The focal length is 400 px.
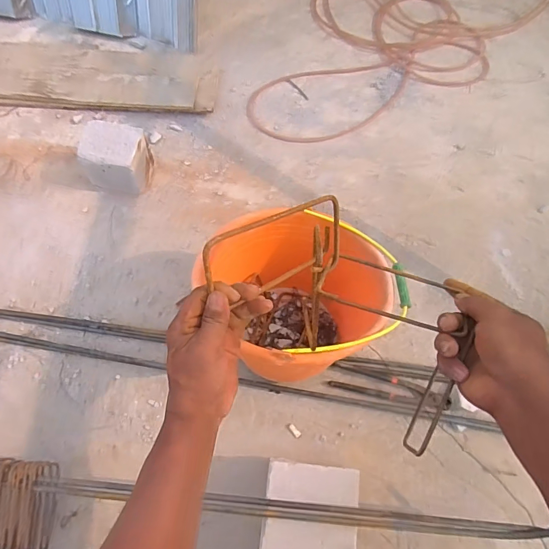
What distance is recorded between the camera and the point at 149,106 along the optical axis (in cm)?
109.7

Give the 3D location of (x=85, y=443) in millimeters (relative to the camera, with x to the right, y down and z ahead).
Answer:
(-352, 315, 741)

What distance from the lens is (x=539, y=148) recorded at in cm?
103.9

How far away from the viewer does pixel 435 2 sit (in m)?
1.390

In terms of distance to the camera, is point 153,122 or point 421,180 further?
point 153,122

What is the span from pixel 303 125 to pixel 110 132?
0.513m

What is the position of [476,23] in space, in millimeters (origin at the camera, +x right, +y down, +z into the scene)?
(688, -856, 1356)

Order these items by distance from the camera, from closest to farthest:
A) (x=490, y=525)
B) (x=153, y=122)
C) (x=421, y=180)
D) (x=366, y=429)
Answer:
1. (x=490, y=525)
2. (x=366, y=429)
3. (x=421, y=180)
4. (x=153, y=122)

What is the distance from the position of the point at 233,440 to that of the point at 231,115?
852mm

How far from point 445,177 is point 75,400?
98.4 cm

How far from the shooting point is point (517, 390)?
1.015ft

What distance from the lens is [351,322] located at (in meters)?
0.816

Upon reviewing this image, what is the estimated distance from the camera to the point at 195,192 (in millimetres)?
1013

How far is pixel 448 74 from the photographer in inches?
47.61

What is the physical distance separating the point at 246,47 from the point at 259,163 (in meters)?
0.443

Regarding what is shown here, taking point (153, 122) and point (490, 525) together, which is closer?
point (490, 525)

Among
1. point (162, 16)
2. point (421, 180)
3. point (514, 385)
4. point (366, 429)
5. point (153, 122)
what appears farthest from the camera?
point (162, 16)

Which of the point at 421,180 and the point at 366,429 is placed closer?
the point at 366,429

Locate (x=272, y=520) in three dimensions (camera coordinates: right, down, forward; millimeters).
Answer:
(-3, 372, 601)

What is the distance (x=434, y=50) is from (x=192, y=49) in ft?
2.485

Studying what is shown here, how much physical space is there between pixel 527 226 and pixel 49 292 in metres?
1.136

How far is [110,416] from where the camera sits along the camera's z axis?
0.763m

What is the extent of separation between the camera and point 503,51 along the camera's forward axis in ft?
4.274
